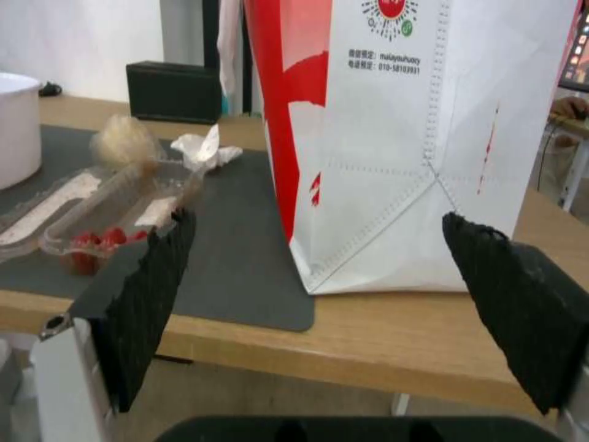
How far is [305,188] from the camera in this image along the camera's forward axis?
0.872ft

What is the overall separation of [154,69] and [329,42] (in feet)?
2.010

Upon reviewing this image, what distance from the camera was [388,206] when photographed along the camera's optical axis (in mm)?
261

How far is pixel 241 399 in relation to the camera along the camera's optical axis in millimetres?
1139

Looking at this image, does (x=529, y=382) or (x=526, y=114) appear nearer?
(x=529, y=382)

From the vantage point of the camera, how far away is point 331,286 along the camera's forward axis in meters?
0.281

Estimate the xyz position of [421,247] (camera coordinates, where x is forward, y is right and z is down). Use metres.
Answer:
(0.271, 0.113, 0.017)

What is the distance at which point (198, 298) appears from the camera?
27.6cm

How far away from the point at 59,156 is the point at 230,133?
0.327 metres

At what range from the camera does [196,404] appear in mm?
1110

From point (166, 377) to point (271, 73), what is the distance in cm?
117.7

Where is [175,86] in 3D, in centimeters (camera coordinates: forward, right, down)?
(70.7, -28.6, -24.0)

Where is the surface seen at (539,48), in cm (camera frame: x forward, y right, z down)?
(23.0, 18.8, -10.0)

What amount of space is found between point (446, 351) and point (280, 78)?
0.712 ft

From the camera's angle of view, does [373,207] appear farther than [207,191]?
No

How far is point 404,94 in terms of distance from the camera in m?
0.236

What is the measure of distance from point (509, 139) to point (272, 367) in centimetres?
24.3

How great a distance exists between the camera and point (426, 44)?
8.90 inches

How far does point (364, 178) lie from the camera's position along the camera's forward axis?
25.5 cm

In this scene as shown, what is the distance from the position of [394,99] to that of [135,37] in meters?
0.853

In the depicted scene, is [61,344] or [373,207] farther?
[373,207]

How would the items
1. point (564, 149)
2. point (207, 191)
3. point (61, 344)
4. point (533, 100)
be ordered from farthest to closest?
point (564, 149), point (207, 191), point (533, 100), point (61, 344)

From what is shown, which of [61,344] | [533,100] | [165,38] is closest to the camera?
[61,344]
